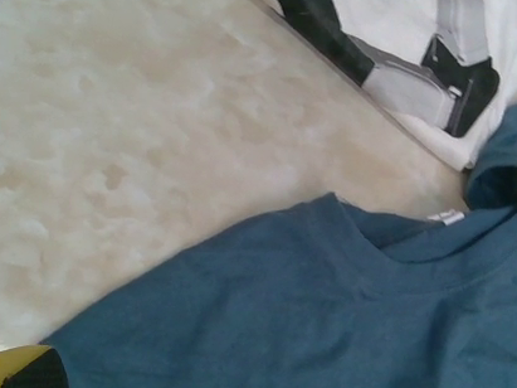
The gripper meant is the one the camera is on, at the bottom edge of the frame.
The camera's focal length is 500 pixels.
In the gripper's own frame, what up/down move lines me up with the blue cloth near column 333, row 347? 11.5 centimetres down
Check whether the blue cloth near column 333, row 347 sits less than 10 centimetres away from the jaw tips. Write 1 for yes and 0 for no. 0
